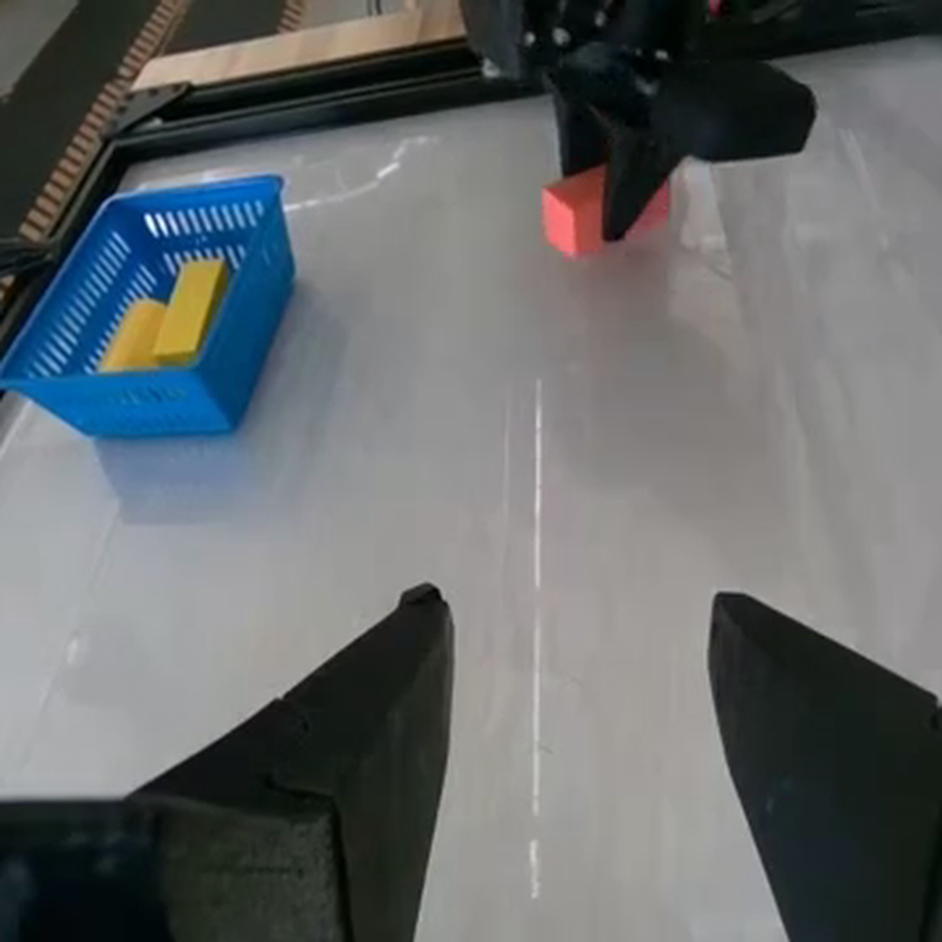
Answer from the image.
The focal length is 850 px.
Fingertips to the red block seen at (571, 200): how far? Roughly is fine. 0.37 m.
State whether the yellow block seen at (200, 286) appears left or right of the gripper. Left.
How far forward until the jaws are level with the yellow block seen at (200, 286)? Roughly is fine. 0.37 m.
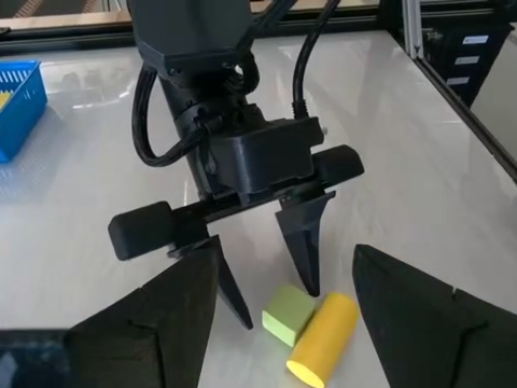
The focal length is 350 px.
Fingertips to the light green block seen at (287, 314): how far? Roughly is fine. 0.15 m.
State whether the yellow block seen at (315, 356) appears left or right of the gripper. Right.
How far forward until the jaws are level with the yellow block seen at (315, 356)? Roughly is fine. 0.09 m.
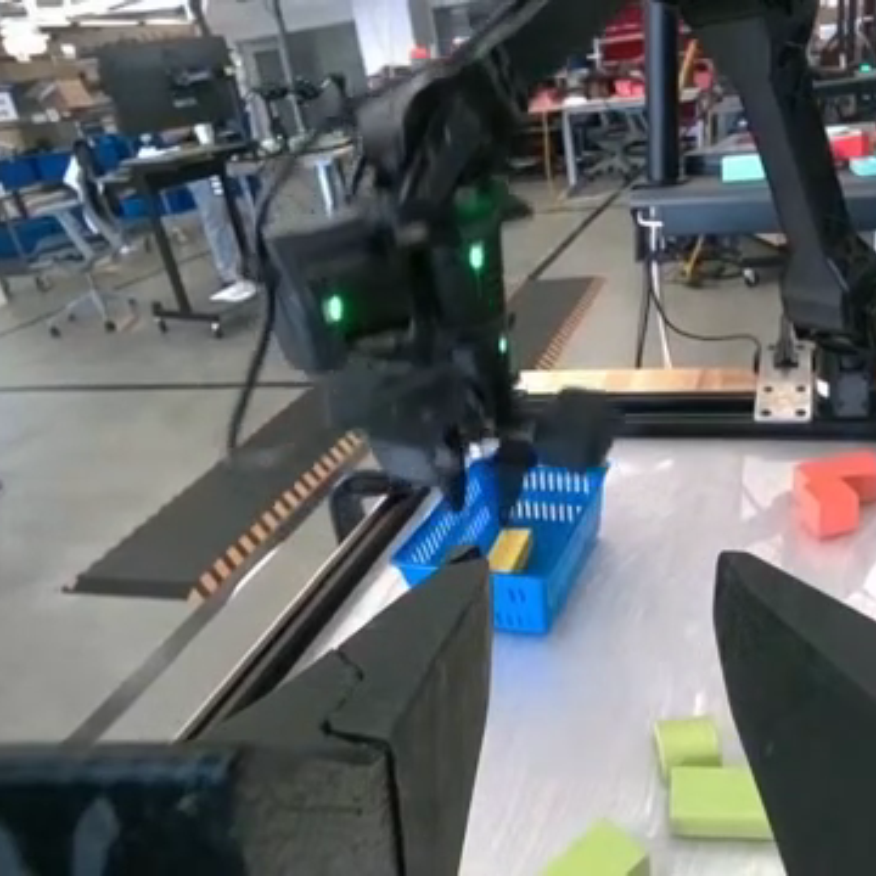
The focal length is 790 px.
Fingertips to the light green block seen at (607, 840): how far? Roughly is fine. 0.30 m.
